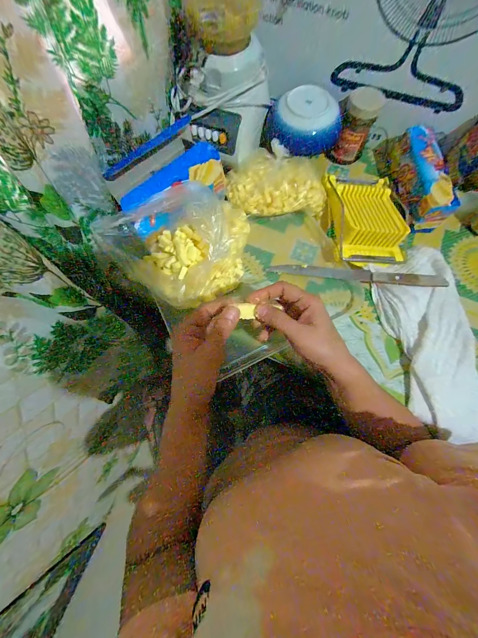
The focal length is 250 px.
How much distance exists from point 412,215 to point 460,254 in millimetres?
105

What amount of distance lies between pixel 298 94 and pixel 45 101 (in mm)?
378

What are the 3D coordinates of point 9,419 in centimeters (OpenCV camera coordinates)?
(-33.5, 14.7, 36.5)

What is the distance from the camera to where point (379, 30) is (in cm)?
37.4

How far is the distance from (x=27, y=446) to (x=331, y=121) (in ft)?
2.48

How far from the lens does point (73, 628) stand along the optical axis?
0.81 m

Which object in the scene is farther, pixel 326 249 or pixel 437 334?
pixel 326 249

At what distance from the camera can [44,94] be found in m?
0.23

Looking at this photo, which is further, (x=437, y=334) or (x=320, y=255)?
(x=320, y=255)

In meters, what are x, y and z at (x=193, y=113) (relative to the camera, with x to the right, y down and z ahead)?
(-0.077, -0.348, 0.424)

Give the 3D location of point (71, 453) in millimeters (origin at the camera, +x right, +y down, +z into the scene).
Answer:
(-364, 294, 544)

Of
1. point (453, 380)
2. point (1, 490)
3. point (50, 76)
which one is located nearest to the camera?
point (50, 76)

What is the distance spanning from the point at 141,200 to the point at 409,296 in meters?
0.43

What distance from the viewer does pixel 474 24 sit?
0.35 meters

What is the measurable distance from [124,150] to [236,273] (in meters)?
0.25

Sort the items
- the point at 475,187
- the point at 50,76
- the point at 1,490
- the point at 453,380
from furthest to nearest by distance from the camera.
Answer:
the point at 475,187
the point at 1,490
the point at 453,380
the point at 50,76

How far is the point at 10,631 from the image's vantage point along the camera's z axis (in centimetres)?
58.7

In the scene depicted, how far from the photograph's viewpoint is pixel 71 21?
0.847 feet

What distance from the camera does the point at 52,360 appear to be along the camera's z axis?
35.0 cm

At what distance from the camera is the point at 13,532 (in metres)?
0.46

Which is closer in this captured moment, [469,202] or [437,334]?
[437,334]

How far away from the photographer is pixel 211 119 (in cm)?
43.0

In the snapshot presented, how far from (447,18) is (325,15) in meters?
0.17
